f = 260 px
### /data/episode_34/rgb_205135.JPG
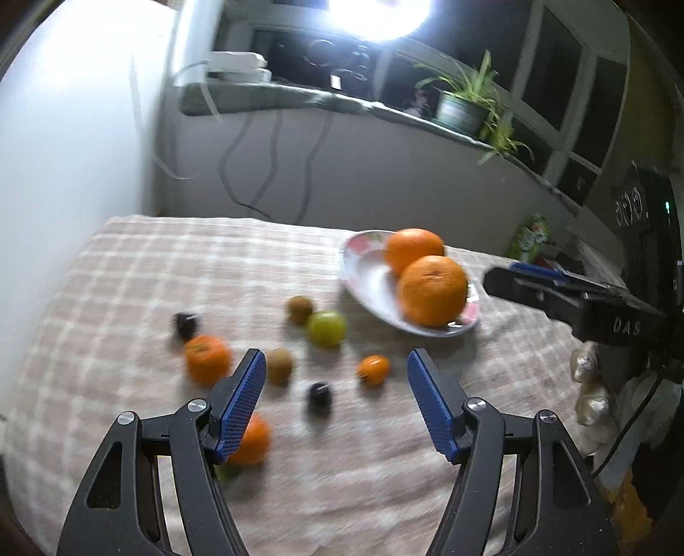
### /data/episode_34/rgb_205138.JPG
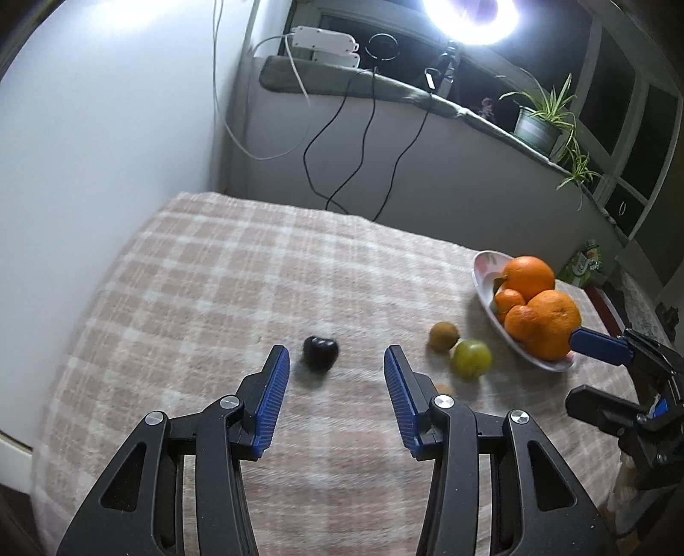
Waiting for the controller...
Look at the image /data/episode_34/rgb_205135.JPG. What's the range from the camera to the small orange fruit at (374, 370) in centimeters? 20.4cm
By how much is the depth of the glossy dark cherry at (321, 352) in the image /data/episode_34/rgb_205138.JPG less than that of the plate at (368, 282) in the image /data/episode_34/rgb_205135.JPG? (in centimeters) 13.1cm
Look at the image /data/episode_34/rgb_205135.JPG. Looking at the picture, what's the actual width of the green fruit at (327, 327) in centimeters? 3.6cm
